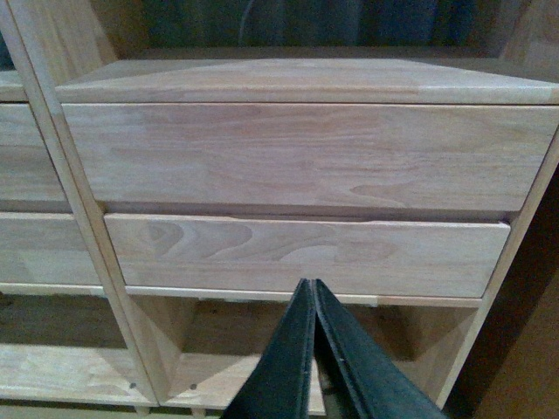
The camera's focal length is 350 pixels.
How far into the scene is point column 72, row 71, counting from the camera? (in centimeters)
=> I'd say 41.4 centimeters.
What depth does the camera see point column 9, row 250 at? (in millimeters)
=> That's 526 millimeters.
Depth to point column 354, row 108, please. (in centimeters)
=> Estimated at 37.0 centimeters.
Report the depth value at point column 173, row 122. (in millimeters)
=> Maybe 394 millimeters.
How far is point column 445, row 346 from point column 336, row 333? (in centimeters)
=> Roughly 68.2 centimeters.
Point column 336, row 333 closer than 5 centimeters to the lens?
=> No
